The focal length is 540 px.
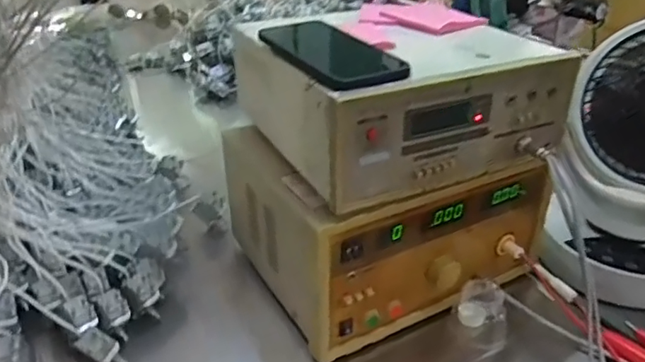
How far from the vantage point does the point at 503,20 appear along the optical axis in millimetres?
1480

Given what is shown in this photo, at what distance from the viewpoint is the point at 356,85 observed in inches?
17.40

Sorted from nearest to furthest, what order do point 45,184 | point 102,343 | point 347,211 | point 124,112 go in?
point 347,211 < point 102,343 < point 45,184 < point 124,112

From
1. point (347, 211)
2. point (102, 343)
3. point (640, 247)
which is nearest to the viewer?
point (347, 211)

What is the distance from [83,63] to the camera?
1171 millimetres

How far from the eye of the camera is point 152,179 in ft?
2.61

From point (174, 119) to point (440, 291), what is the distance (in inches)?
40.38

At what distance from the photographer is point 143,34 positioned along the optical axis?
187.0 centimetres

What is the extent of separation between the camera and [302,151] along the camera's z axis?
51.9cm

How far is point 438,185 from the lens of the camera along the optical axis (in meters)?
0.51

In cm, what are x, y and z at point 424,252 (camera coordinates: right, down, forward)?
(10.8, 7.5, 56.8)

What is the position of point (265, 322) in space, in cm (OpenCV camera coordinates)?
(-6.5, 16.1, 60.9)

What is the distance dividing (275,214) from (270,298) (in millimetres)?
139

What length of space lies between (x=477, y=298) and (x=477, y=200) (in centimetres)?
10.9

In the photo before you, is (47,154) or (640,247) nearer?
(640,247)

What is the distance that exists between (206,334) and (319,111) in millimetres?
294

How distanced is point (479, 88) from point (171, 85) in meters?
1.07

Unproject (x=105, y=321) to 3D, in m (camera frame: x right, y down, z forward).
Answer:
(-0.229, 0.148, 0.564)

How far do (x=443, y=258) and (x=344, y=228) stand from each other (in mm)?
152

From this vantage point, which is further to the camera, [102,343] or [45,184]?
[45,184]

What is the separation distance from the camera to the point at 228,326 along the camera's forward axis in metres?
0.60

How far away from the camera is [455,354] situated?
24.05 inches
